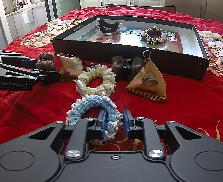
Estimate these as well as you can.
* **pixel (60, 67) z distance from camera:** 27cm
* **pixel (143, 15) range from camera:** 51cm
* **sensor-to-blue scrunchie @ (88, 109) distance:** 15cm
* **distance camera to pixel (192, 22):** 46cm
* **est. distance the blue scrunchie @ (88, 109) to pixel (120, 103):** 5cm
